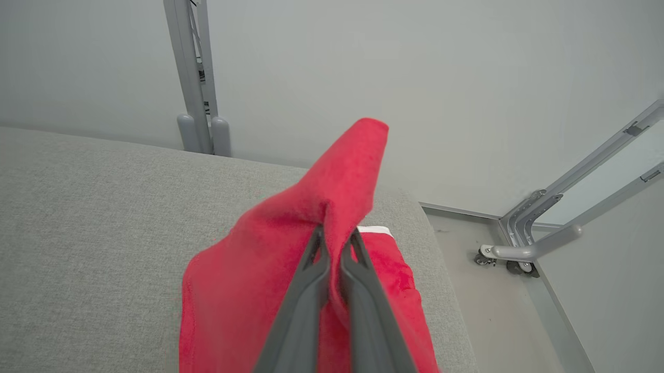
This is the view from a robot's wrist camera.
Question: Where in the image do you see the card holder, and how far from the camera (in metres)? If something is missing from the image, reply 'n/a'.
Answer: n/a

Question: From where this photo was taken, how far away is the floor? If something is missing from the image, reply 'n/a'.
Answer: Approximately 0.779 metres

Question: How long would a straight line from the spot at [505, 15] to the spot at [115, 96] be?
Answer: Approximately 0.803 metres

